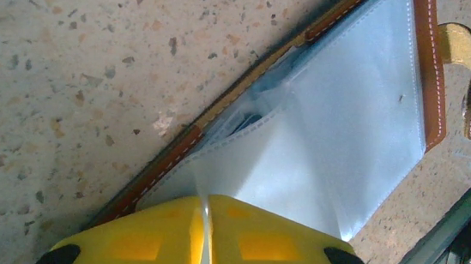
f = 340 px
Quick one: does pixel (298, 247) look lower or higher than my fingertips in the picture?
Pixel (298, 247) is lower in the picture.
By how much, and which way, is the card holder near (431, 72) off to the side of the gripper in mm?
The TCP must translate sideways to align with the card holder near (431, 72), by 92 millimeters right.
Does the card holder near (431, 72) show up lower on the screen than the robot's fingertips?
No.
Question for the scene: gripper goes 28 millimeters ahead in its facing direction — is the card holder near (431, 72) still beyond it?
yes
